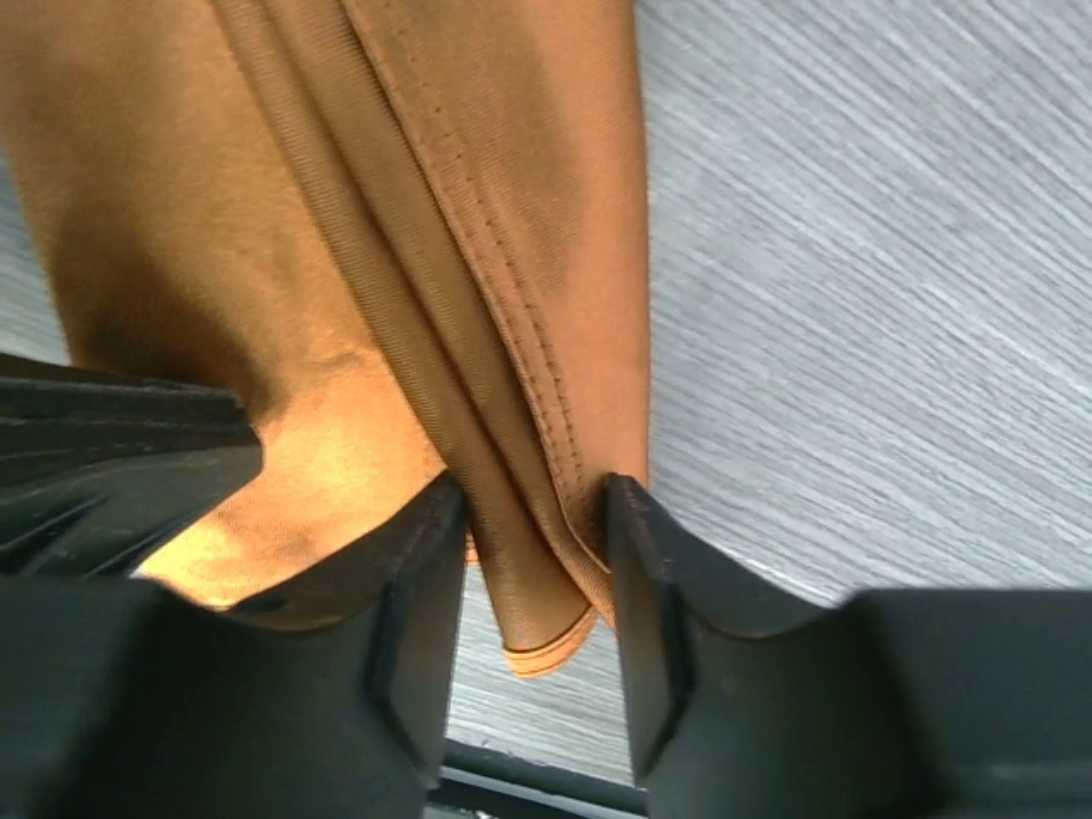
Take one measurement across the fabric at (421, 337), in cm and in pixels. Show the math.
Physical size ≈ 11.3 cm
Opposite edges: (67, 337), (647, 337)
Size in the image = 647 - 67 = 580 px
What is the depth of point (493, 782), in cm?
25.5
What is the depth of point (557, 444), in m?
0.13
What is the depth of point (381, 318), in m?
0.12
